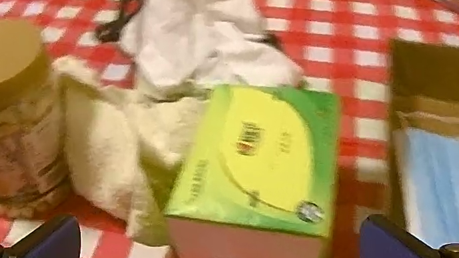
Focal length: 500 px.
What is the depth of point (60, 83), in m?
0.383
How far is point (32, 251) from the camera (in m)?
0.107
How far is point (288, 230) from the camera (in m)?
0.272
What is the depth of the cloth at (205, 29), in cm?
50.3
